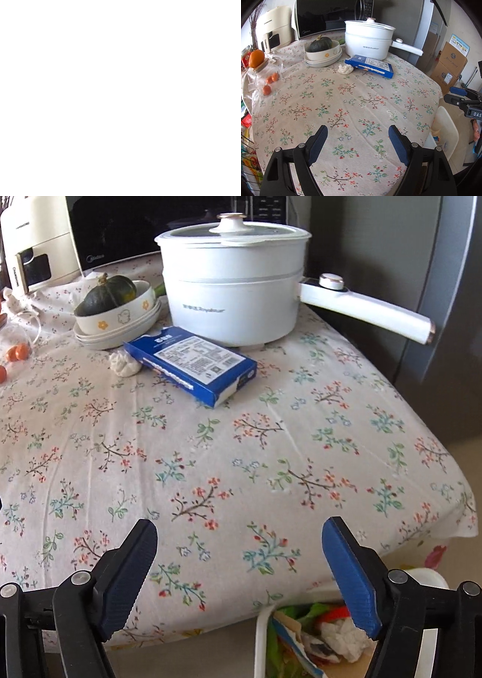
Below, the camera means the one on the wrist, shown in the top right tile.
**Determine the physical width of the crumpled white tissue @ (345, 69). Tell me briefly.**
Best guess: 5.2cm.

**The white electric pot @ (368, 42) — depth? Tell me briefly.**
Somewhere near 30.9cm.

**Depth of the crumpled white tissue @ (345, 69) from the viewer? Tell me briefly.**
Somewhere near 30.3cm.

